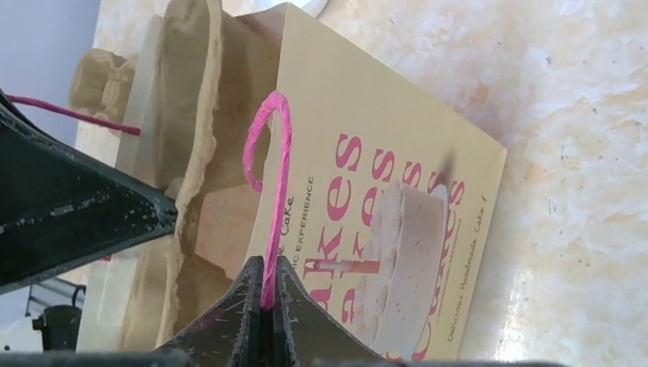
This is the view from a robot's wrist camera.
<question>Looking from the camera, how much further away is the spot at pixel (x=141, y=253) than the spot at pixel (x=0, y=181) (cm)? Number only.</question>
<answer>7.1</answer>
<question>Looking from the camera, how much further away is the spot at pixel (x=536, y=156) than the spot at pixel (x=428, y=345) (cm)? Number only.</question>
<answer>6.8</answer>
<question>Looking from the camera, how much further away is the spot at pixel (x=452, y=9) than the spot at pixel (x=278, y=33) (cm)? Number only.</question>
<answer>26.5</answer>
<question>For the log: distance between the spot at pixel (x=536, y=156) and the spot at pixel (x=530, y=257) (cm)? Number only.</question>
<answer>8.2</answer>
